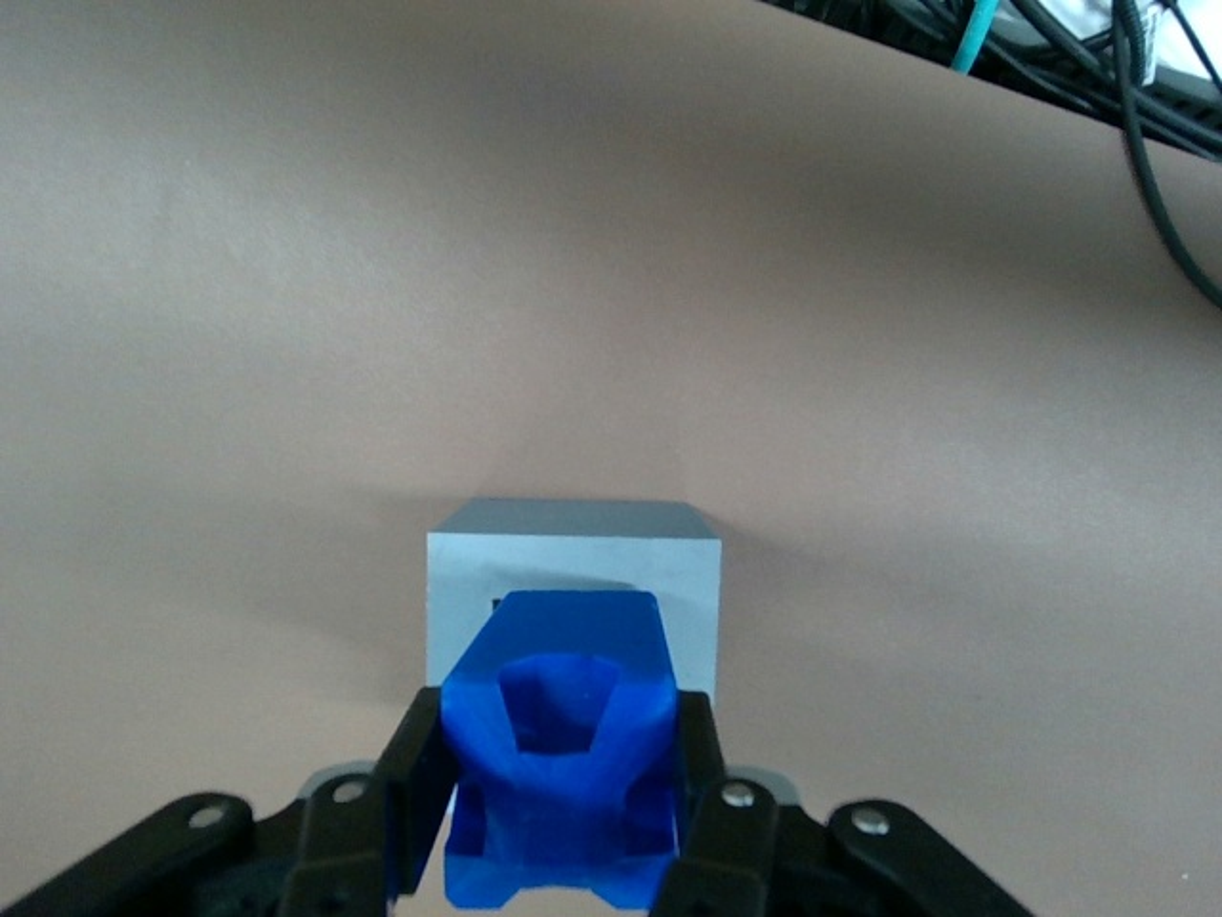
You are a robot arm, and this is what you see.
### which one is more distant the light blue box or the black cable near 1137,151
the black cable

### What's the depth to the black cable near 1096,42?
30.8cm

